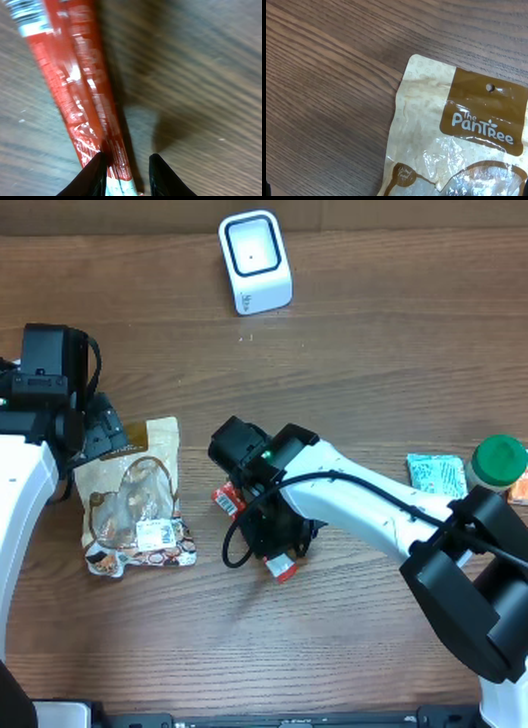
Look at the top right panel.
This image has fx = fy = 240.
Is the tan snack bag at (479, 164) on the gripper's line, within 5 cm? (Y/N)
N.
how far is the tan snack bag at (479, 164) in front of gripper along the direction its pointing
8.5 cm.
